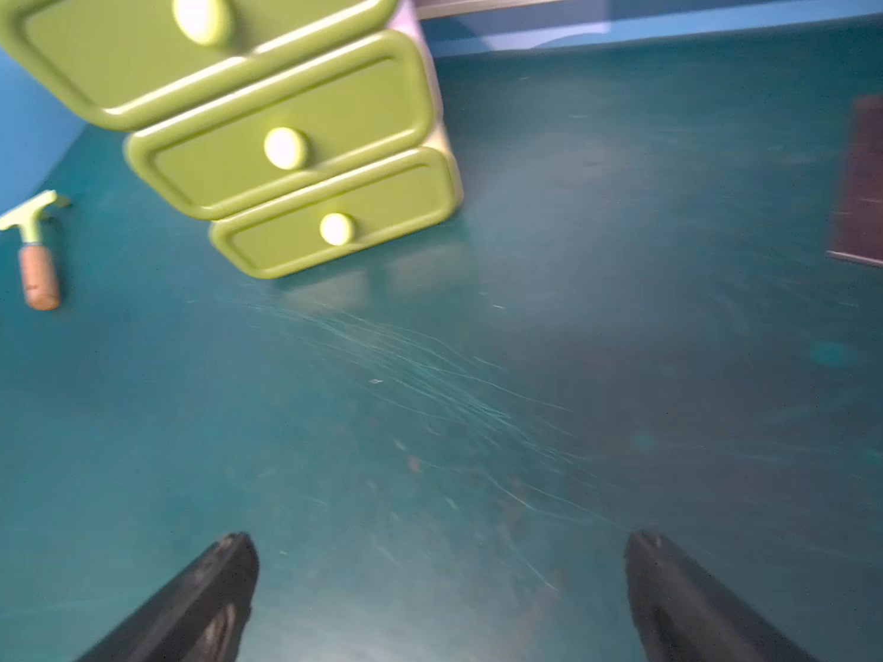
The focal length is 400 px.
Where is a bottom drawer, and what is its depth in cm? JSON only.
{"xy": [397, 196], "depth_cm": 31.7}
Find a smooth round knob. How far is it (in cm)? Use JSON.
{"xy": [338, 228], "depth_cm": 32.0}
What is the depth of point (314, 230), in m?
0.327
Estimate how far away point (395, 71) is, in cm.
23.7
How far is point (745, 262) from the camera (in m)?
0.277
